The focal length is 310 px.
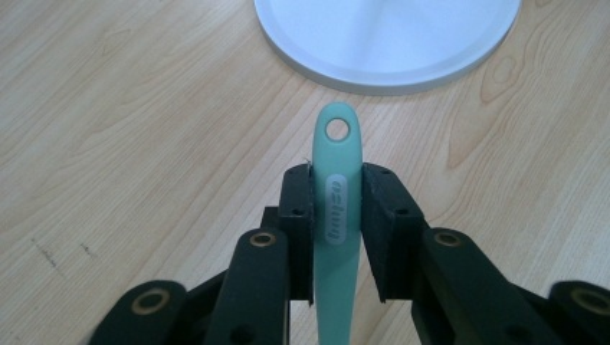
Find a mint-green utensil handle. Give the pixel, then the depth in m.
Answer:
(338, 216), 0.106 m

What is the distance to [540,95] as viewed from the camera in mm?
214

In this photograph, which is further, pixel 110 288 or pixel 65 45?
pixel 65 45

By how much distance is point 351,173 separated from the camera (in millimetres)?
102

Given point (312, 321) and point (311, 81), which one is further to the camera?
point (311, 81)

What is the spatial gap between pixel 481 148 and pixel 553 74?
0.08 m

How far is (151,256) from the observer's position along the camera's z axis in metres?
0.21

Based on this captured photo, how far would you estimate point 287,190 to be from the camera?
0.09 meters

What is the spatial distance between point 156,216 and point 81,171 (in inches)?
2.91

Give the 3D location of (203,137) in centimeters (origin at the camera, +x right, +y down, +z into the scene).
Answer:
(-7.5, -2.6, 23.0)

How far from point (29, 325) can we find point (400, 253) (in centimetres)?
24.9

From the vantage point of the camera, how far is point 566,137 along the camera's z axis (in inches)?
7.99

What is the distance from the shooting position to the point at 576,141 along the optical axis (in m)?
0.20

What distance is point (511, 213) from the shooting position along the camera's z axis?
19.1 cm

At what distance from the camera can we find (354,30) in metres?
0.24

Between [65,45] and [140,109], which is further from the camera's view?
[65,45]

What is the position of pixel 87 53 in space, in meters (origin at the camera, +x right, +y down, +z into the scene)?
(-0.187, -0.102, 0.266)

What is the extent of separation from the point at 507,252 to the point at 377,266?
0.14 m
